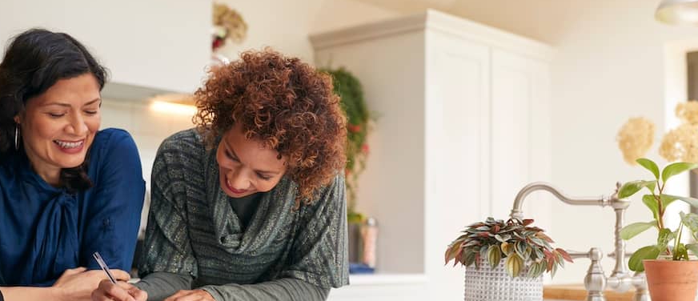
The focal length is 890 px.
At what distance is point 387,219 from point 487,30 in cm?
108

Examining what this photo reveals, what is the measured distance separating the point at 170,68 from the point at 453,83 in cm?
148

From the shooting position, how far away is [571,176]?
4.77m

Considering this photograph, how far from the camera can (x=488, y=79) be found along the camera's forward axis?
15.0 ft

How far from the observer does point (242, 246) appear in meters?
1.76

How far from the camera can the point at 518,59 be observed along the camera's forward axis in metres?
4.74

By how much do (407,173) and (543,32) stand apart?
126 cm

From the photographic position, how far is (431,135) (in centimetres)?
426

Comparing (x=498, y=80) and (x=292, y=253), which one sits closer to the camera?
(x=292, y=253)

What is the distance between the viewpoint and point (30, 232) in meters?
1.80

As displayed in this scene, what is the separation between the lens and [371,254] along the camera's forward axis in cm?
433

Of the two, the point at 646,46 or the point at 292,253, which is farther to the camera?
the point at 646,46

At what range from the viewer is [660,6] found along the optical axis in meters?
2.73

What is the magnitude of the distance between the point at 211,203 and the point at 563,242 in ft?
11.1

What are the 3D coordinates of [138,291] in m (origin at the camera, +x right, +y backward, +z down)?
(-0.34, -1.45, 0.23)

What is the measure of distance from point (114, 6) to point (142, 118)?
2.07 ft

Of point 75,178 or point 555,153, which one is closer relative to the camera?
point 75,178

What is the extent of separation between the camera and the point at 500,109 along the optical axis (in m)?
4.65

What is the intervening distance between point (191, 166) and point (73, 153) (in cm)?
24

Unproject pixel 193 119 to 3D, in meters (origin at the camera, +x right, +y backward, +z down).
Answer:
(-0.33, -1.88, -0.06)

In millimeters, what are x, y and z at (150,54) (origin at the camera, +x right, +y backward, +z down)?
(-774, -3487, -377)
